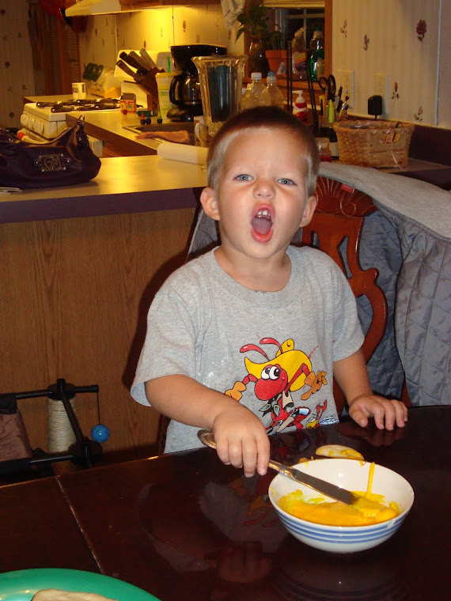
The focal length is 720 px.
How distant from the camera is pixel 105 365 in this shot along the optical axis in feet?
7.33

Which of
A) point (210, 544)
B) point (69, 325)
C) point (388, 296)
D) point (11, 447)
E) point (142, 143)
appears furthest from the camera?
point (142, 143)

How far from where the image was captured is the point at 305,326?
120 centimetres

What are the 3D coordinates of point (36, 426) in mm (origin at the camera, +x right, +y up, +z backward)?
(-587, -391, -2244)

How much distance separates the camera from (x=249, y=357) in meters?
1.16

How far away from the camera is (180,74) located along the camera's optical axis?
3.56 metres

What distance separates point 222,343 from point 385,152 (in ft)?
3.72

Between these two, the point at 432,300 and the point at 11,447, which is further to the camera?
the point at 11,447

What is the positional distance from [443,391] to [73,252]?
122cm

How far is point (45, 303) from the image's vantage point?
211 centimetres

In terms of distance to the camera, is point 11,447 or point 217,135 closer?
point 217,135

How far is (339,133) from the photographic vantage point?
2072 mm

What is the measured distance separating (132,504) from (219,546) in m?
0.11

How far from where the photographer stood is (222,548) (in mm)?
651

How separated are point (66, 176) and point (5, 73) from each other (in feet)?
20.2

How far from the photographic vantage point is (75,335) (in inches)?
85.4

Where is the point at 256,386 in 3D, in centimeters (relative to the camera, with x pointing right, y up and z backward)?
(5, -14, -115)

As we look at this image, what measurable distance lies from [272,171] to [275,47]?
2.35 meters

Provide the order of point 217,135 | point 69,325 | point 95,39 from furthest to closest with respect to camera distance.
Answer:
point 95,39 > point 69,325 > point 217,135

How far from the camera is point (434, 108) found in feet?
7.16

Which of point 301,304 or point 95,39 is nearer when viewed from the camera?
point 301,304

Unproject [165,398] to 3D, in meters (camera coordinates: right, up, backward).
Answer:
(-0.08, -0.14, -1.01)

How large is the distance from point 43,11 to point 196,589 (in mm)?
7569
